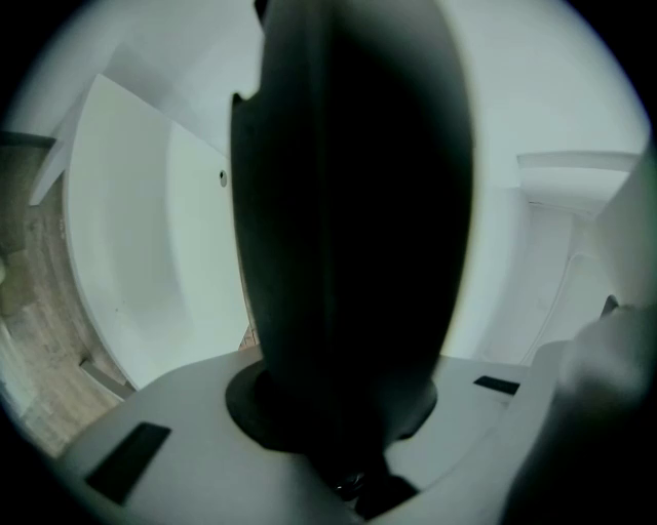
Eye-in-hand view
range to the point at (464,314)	86.2 cm.
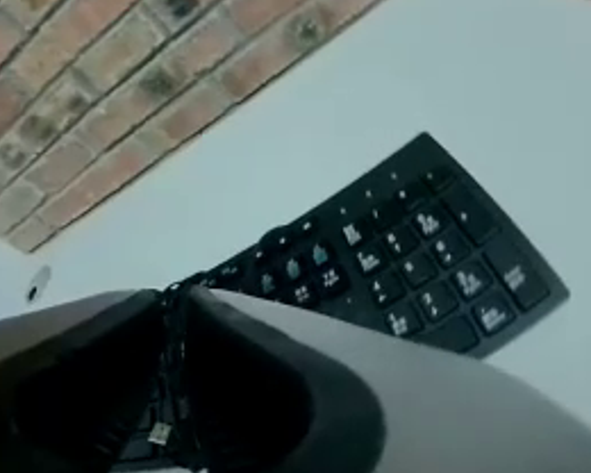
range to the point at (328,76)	43.0 cm.
